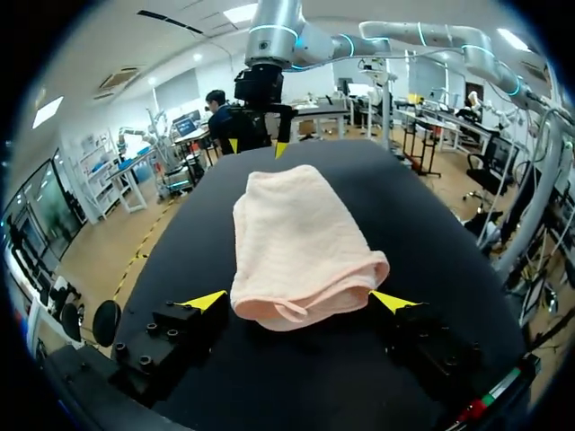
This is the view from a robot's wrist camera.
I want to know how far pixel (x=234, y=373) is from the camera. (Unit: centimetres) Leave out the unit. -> 15.7
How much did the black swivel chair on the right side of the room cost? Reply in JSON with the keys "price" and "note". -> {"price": null, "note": "The price of the chair can't be told from the photo."}
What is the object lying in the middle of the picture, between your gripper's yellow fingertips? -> It is a pale pink towel, folded up.
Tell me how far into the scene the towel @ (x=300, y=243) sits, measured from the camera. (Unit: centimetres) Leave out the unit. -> 25.9
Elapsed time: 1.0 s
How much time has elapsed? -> 1.0 s
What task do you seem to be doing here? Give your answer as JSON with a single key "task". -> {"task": "handling or folding a towel on a dark table"}
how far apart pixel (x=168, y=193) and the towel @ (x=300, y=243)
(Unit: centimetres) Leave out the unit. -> 264.9
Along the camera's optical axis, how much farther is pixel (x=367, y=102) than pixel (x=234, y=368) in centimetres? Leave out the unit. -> 261.3
